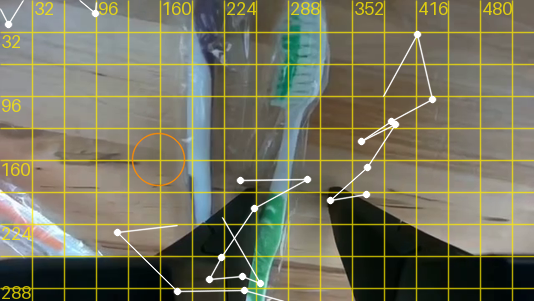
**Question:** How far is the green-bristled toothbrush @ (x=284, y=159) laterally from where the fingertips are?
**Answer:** left 0.6 cm

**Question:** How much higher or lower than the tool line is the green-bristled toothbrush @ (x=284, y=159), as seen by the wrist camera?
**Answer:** up 1.8 cm

